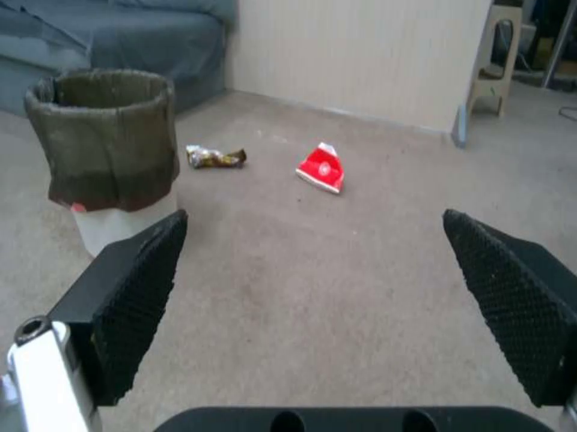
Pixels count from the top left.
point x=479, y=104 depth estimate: 184.9 centimeters
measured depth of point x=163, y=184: 58.8 centimeters
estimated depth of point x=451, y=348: 50.2 centimeters
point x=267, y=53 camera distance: 156.6 centimeters
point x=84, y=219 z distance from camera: 52.9 centimeters
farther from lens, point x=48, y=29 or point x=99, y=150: point x=48, y=29
